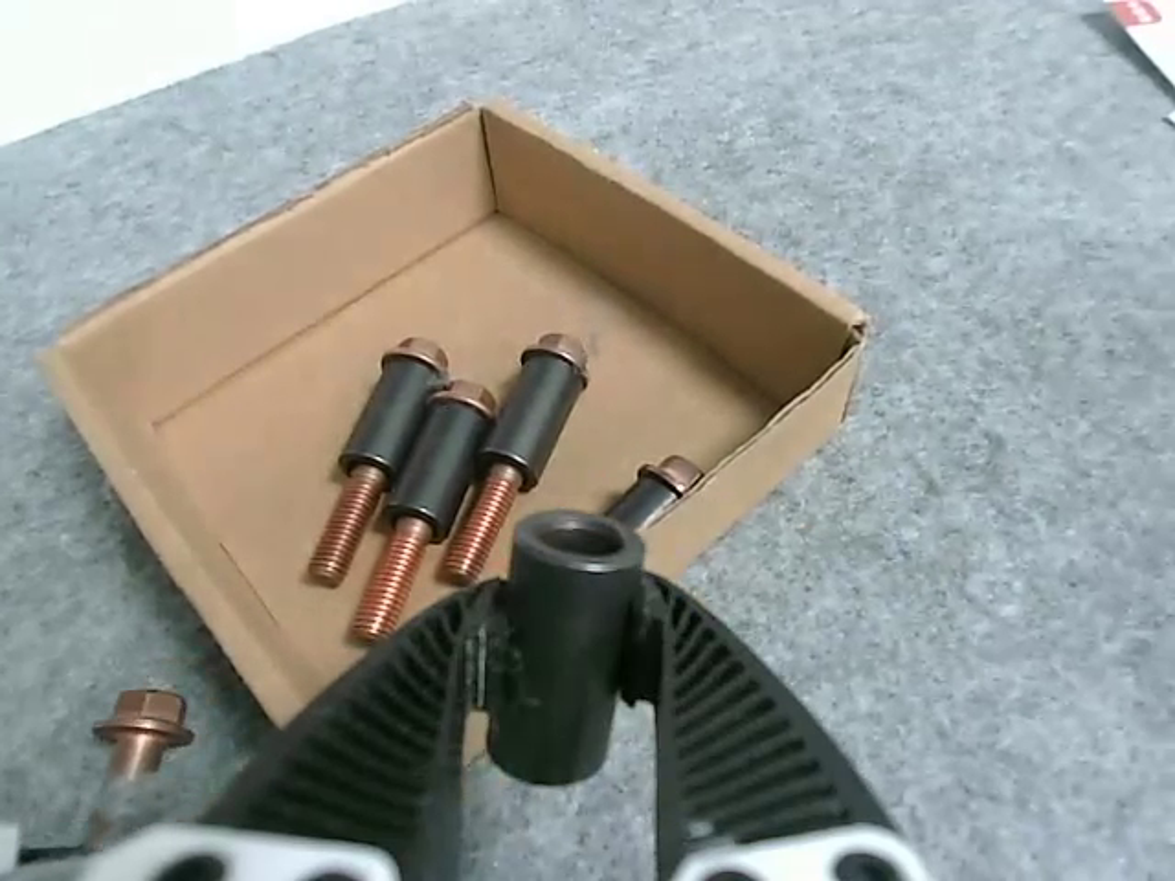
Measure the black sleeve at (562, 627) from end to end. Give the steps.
Actual size ≈ 4.0 cm
Opposite edges: (524, 780), (590, 515)
Size in the image = √((590 − 524)² + (780 − 515)²) = 273 px
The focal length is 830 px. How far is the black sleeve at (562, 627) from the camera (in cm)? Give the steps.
Distance from the camera = focal length × actual size ÷ size in the image = 830 × 4.0 ÷ 273 = 12.2 cm
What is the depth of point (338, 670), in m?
0.19
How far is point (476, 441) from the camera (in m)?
0.21
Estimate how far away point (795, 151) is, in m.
0.30
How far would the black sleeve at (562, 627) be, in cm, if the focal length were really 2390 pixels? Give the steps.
Distance from the camera = focal length × actual size ÷ size in the image = 2390 × 4.0 ÷ 273 = 35.0 cm
